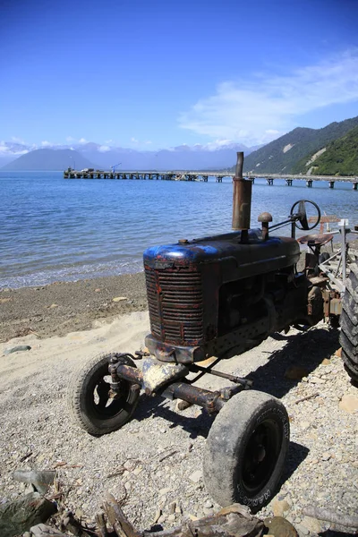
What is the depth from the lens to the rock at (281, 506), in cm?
334.5
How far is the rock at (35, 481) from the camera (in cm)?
370.5
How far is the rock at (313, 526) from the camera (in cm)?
312.9
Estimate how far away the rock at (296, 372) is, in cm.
534.4
